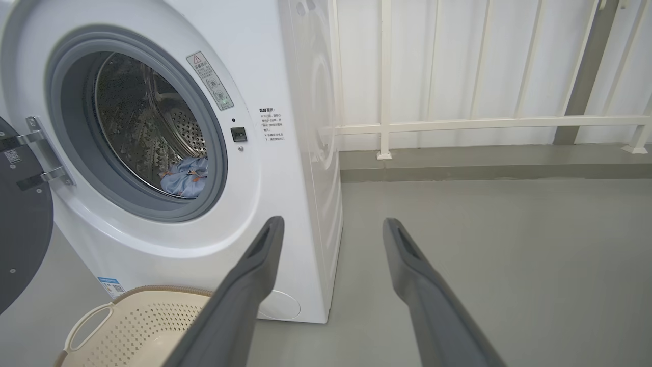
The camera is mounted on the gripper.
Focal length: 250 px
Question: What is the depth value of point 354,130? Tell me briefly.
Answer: About 109.4 centimeters from the camera.

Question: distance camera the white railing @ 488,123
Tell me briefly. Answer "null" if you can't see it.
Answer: 104.5 centimeters.

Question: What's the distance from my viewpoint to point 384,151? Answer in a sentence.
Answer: It's 112.6 centimeters away.

